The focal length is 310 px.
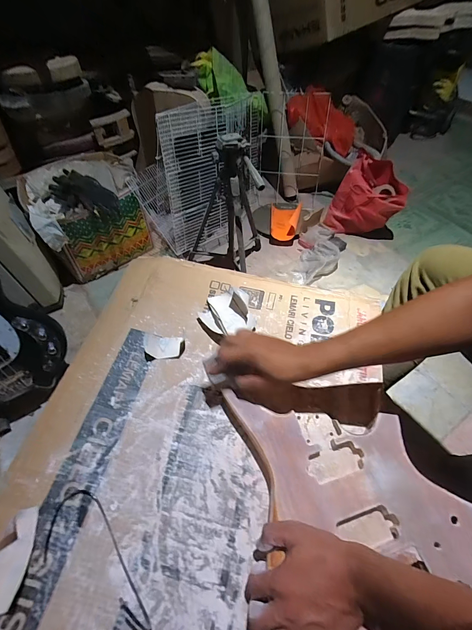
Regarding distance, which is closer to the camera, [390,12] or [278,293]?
[278,293]

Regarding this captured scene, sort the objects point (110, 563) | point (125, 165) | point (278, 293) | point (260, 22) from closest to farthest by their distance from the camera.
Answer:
point (110, 563), point (278, 293), point (125, 165), point (260, 22)

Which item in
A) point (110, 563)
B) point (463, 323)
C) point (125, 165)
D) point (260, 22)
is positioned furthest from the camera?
point (260, 22)

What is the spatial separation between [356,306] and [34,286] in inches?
38.94

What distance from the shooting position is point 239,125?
119.4cm

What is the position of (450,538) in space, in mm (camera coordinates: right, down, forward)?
(263, 275, 380)

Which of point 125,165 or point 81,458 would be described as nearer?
point 81,458

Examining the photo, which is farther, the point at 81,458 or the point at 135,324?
the point at 135,324

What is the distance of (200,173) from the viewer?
1.06m

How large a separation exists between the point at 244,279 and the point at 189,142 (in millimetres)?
617

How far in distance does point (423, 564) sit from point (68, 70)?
1.55 meters

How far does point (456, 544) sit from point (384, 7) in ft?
6.30

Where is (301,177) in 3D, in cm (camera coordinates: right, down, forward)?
(29.5, -62.1, 140.4)

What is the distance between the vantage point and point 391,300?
612 millimetres

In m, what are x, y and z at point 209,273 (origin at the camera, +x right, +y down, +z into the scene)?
(-0.056, -0.088, 0.659)

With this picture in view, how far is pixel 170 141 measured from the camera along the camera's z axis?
0.97m

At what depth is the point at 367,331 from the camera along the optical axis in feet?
1.35

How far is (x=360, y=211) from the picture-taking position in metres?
1.28

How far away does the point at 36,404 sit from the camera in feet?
3.07

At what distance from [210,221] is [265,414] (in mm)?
923

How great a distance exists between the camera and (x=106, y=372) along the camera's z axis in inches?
20.55

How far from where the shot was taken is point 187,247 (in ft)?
4.03

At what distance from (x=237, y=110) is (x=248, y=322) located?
97.9cm
